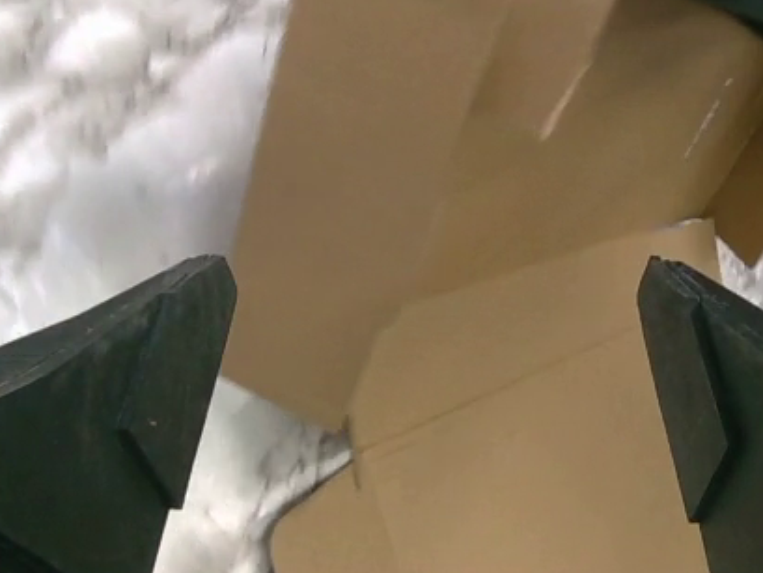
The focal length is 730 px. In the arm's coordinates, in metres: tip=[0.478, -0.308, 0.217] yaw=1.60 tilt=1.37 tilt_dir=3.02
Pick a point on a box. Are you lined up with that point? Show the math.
Box: pixel (413, 180)
Spot straight below the gripper: (157, 397)
Offset right in the picture: about 0.024 m
Offset up in the picture: about 0.047 m
Picture right, in the arm's axes = (cos(yaw), sin(yaw)) = (cos(1.60), sin(1.60)) = (-0.029, 1.000)
Picture up, in the arm's axes = (-sin(yaw), cos(yaw)) = (-1.000, -0.029)
Move = offset right * picture right + offset up * picture up = 0.024 * (-0.029, 1.000) + 0.047 * (-1.000, -0.029) = (-0.048, 0.023) m
Target = tip + move = (0.478, -0.308) + (-0.048, 0.023) = (0.430, -0.285) m
Length of the move = sqrt((-0.048)^2 + 0.023^2) = 0.053 m
Lined up (within 0.02 m)? 0.053 >= 0.02, so no
